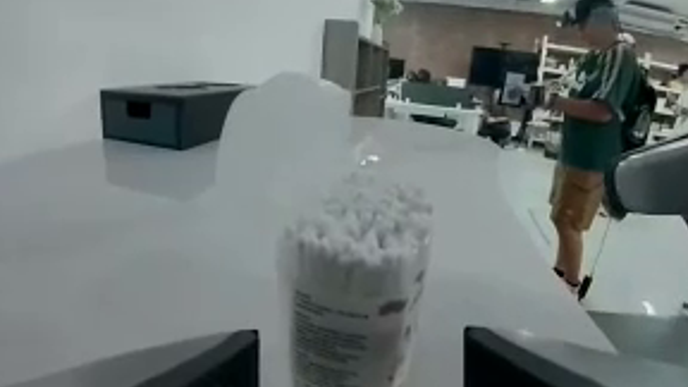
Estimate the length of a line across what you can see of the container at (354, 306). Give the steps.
True span ≈ 3.6 cm
Edges: (287, 287), (418, 299)
Span in the image = sqrt((418 - 287)^2 + (299 - 287)^2) = 132 px
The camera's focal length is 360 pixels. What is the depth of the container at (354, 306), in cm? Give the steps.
Distance = focal length * true span / span in the image = 360 * 3.6 / 132 = 9.8 cm
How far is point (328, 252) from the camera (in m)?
0.09
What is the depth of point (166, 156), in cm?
39.4
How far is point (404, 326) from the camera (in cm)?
9.8
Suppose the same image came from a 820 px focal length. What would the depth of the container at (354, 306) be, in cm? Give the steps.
Distance = focal length * true span / span in the image = 820 * 3.6 / 132 = 22.4 cm
